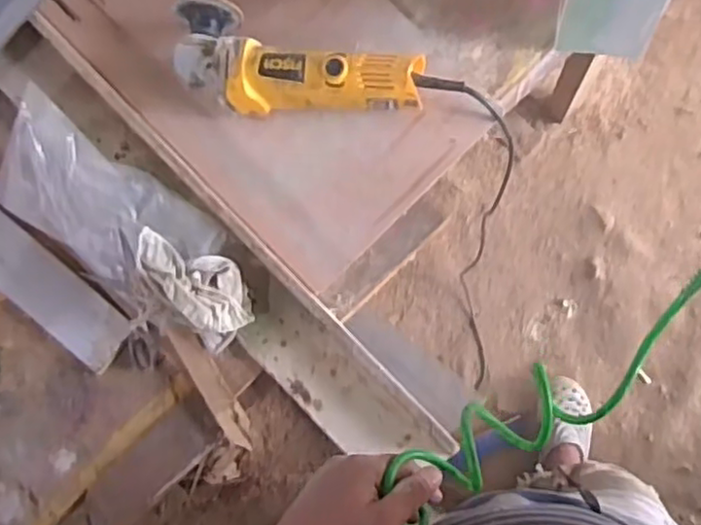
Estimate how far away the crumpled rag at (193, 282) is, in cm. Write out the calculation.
Edge pixels: (138, 234), (250, 323)
True size ≈ 14.8 cm
Apparent size = √((250 − 138)² + (323 − 234)²) = 143 px
Focal length ≈ 660 px
Distance = focal length × true size ÷ apparent size = 660 × 14.8 ÷ 143 = 68.3 cm
